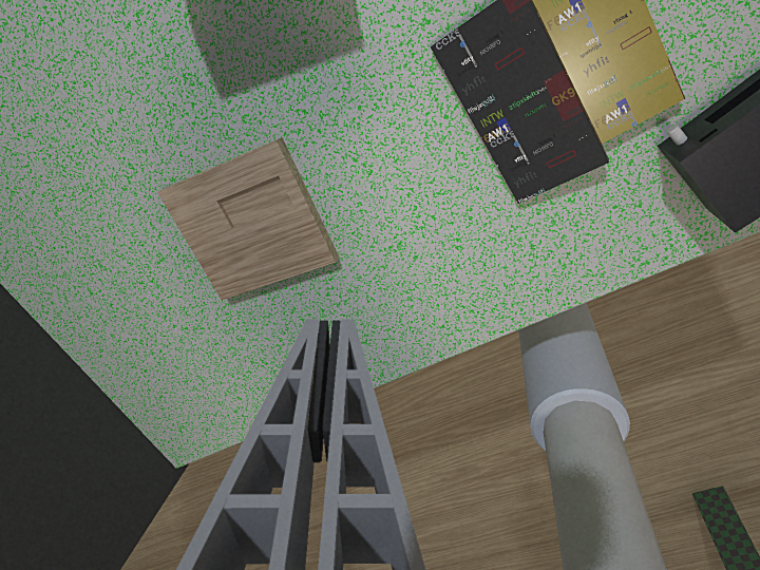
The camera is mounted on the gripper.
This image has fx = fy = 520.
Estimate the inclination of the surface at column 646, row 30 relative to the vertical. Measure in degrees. 90°
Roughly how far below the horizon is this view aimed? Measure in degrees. 61°
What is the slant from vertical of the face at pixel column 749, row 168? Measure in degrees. 90°
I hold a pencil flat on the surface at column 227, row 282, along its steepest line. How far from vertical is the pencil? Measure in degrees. 90°
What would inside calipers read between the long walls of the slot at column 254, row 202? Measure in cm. 3 cm
